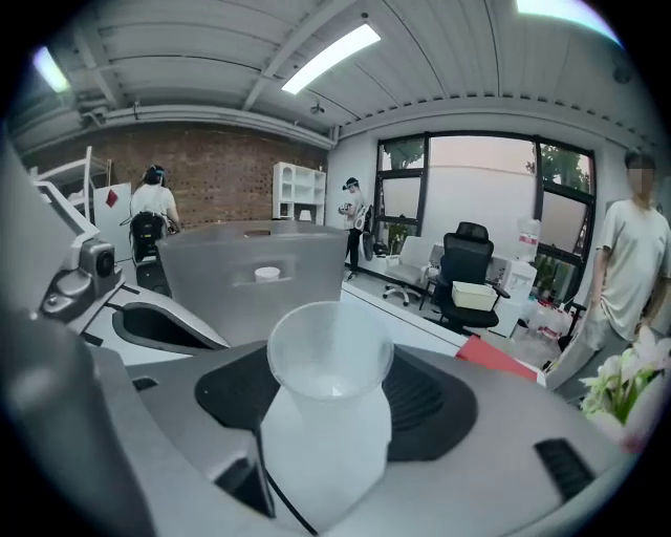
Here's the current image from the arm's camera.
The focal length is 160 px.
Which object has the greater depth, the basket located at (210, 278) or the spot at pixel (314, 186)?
The spot at pixel (314, 186) is deeper.
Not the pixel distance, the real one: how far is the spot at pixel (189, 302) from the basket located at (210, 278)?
Just about 0.04 meters.
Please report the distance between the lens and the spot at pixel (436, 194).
Estimated at 2.10 meters.
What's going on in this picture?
A wide-angle view shows a translucent cup up close, with a grey bin behind it and people in a room with a brick wall, office chairs and large windows.
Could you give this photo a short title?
Clear cup in a busy workspace
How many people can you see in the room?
There are three people in view.
